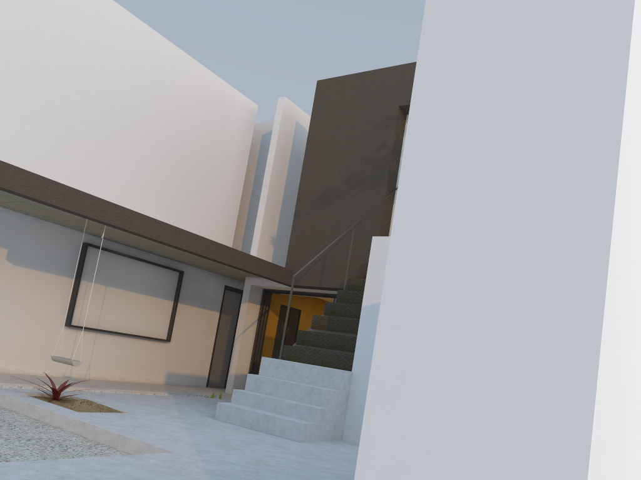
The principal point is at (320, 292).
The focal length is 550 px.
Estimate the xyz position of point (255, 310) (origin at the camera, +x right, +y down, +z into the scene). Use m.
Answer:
(-1.23, 0.34, 10.46)

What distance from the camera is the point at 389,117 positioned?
8.94 meters

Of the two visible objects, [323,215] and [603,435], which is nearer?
[603,435]

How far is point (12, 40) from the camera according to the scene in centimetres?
736

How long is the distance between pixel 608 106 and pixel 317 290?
851 centimetres

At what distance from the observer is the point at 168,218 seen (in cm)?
966

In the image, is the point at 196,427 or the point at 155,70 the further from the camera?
the point at 155,70

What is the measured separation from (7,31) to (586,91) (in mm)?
8288

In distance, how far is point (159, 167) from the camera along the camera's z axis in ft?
30.9

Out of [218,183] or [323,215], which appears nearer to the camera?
[323,215]

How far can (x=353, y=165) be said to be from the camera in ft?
30.0

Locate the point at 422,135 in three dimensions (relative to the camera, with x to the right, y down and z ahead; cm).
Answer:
(25, -39, 136)

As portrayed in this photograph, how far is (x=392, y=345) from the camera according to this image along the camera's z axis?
130 cm

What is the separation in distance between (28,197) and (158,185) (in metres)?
3.78

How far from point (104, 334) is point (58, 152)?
2825 millimetres

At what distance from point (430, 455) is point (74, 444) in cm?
368

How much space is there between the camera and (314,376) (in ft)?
19.8

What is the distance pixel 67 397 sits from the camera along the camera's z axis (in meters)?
5.92

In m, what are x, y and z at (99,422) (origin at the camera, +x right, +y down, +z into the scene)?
(-1.83, 1.08, 4.59)

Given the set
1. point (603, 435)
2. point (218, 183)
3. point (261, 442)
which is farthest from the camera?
point (218, 183)

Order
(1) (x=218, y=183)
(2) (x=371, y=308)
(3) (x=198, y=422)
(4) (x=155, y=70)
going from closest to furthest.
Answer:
(3) (x=198, y=422) < (2) (x=371, y=308) < (4) (x=155, y=70) < (1) (x=218, y=183)

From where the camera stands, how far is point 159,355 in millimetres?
9683

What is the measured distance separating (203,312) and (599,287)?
9.81 m
